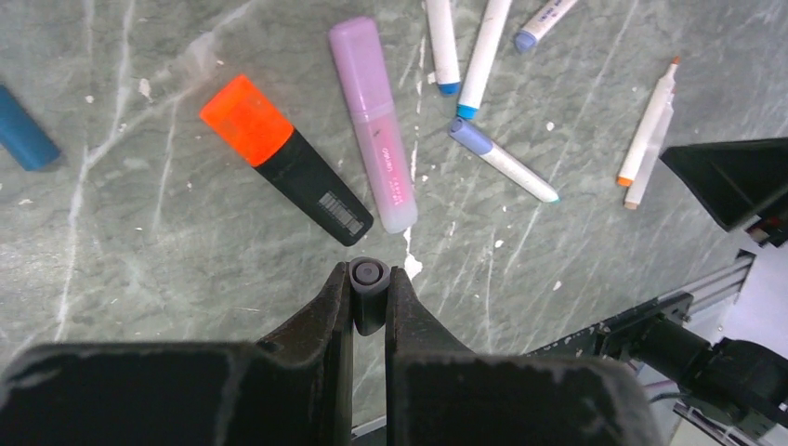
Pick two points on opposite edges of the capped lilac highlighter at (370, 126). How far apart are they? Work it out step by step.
Real size ≈ 2.3 cm
Edge pixels: (354, 130), (397, 120)
Size in pixels = √((397 − 354)² + (130 − 120)²) = 44 px
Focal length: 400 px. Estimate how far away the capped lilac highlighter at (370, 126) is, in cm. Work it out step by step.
Distance from the camera = focal length × real size / size in pixels = 400 × 2.3 / 44 = 20.9 cm
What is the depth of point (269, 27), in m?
0.179
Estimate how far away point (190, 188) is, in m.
0.188
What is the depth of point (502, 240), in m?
0.314
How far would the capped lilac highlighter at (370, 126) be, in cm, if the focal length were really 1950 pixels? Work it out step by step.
Distance from the camera = focal length × real size / size in pixels = 1950 × 2.3 / 44 = 101.9 cm
